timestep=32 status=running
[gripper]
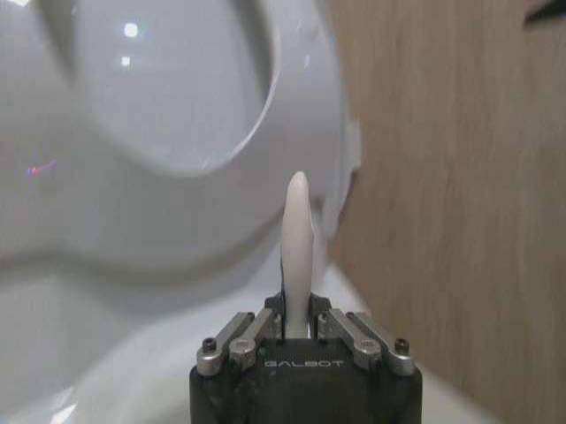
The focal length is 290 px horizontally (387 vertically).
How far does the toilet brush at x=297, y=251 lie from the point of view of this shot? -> 18.8 centimetres.
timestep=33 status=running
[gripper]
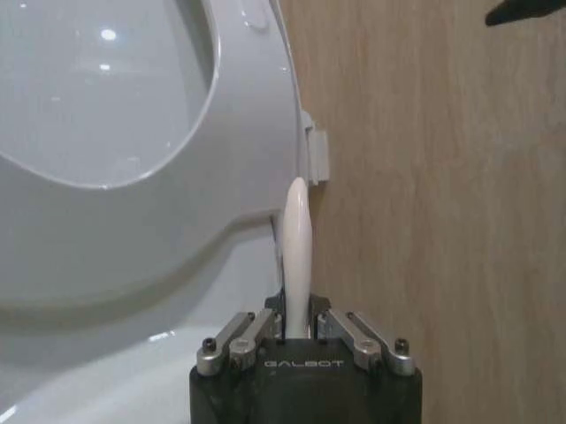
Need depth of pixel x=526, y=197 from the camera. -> 42.4 centimetres.
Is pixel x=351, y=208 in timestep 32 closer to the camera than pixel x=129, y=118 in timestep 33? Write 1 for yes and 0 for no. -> 0
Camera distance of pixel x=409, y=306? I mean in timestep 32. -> 66.4 centimetres.
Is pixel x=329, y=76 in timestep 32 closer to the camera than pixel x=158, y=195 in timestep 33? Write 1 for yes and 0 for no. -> 0
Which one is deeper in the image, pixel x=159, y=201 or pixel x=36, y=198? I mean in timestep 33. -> Pixel x=159, y=201.
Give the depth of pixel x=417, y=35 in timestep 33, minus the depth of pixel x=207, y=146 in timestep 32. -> 17.5 centimetres.
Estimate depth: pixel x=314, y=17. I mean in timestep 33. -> 68.0 centimetres.
